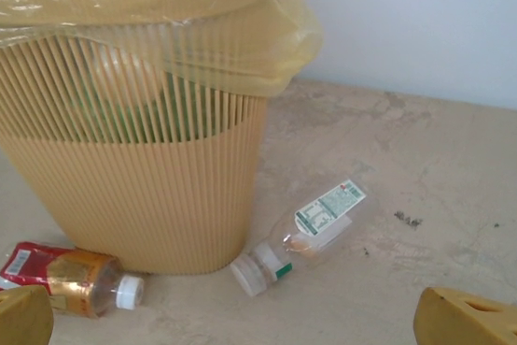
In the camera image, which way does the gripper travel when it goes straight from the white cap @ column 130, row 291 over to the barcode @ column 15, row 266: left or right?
Left.
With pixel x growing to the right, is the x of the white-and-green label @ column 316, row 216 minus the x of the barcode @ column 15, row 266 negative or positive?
Positive.
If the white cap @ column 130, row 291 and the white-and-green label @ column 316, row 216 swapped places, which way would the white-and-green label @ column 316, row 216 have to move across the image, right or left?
Left.
